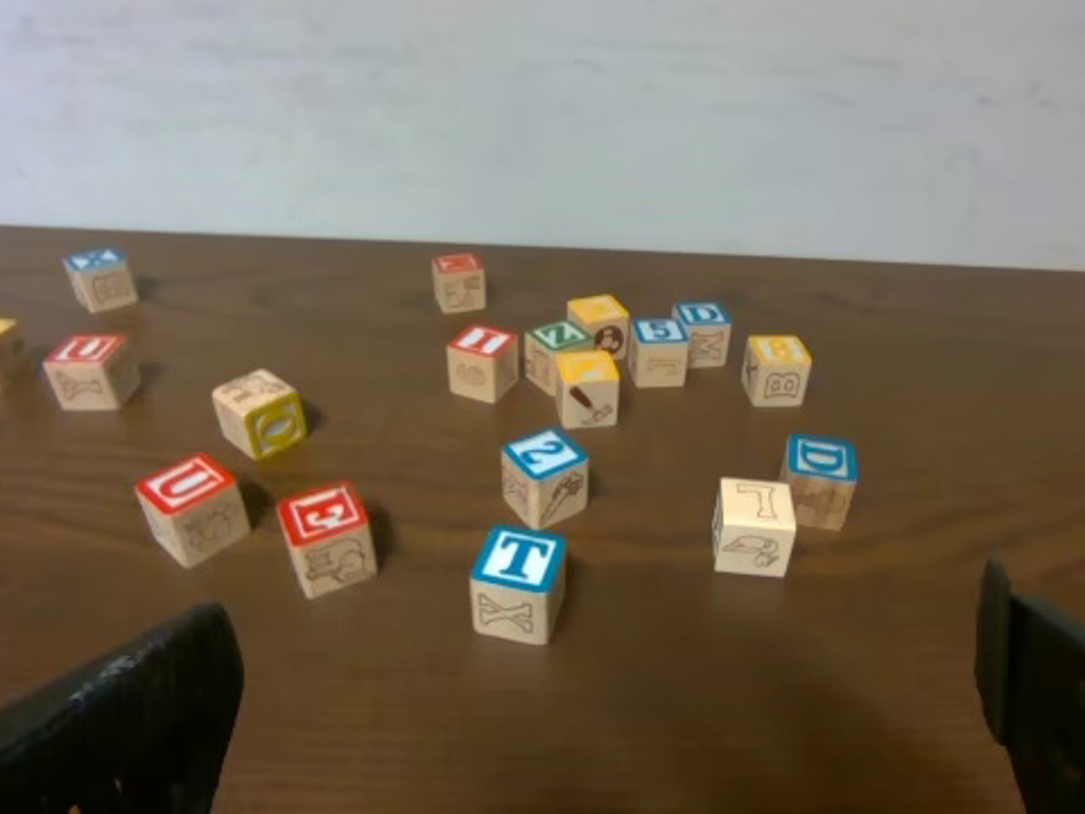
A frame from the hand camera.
Query: How wide is the red-lettered block near <191, 498>, for grasping purposes? Use cm.
Result: roughly 3.9 centimeters
Query: what is distance between the cube near <516, 579> and the red-lettered block near <191, 498>
Use cm.
Result: roughly 14.1 centimeters
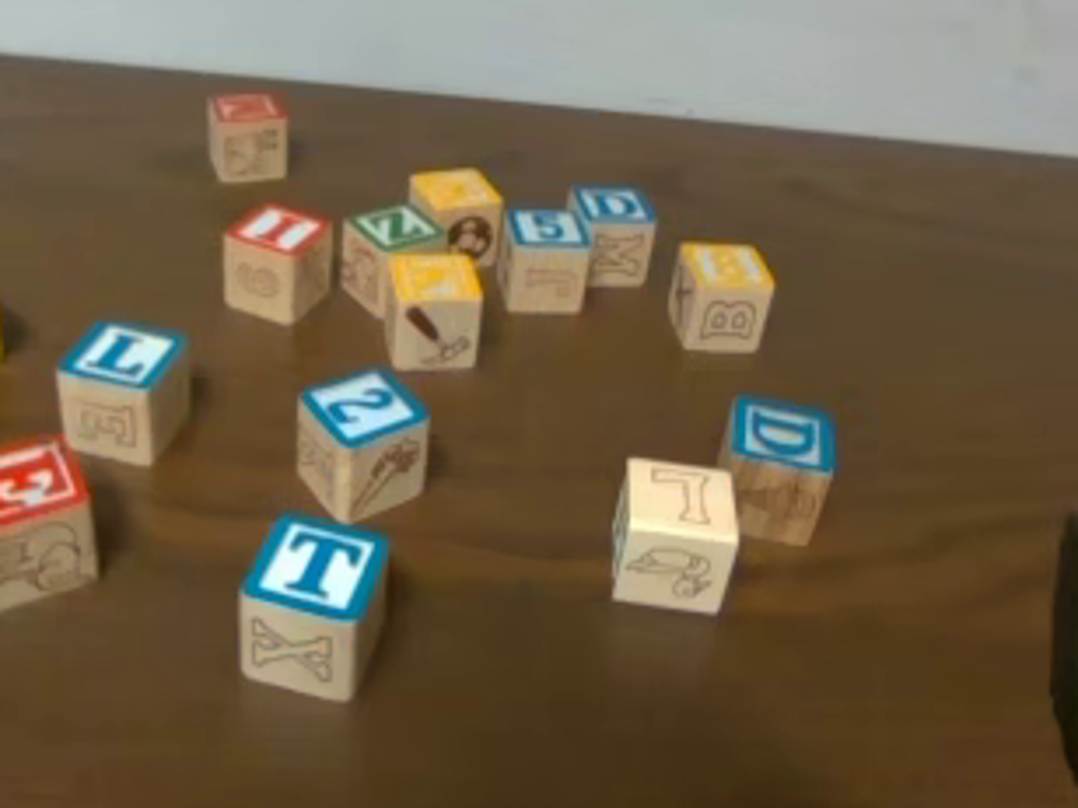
Query: How wide is the cube near <313, 599>, for grasping purposes? Use cm.
Result: roughly 3.4 centimeters
